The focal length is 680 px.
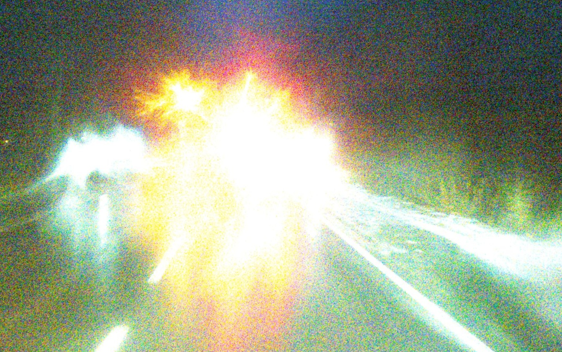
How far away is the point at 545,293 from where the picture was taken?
305 inches

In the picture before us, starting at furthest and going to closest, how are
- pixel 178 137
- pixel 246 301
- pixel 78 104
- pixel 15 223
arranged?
pixel 178 137 > pixel 78 104 > pixel 15 223 > pixel 246 301

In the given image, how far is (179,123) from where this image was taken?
73868 millimetres

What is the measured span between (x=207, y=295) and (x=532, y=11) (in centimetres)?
1492

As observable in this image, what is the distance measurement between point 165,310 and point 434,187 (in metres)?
12.3

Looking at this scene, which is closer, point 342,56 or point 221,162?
point 221,162

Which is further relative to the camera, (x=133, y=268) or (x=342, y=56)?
(x=342, y=56)

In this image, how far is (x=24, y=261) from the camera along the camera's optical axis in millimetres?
9208

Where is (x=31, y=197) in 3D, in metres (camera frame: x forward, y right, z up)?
(19.03, -7.06, -0.57)

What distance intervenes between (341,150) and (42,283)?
24.9m

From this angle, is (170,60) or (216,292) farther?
(170,60)

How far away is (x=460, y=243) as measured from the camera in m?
11.2

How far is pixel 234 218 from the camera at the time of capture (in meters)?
19.9

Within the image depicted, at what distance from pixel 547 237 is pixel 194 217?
748 cm

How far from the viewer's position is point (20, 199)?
18116 mm

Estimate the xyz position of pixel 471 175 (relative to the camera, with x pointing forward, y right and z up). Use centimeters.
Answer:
(1580, 443, 3)

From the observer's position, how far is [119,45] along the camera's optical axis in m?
34.5

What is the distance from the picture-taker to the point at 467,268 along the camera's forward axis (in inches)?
360

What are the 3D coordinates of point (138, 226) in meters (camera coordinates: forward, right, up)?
(31.11, -6.55, -2.22)

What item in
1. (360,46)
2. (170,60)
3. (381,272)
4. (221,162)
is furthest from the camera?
(170,60)

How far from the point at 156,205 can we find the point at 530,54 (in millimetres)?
17863

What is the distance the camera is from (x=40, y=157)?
27.2 meters

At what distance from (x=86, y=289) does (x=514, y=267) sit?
5.56m
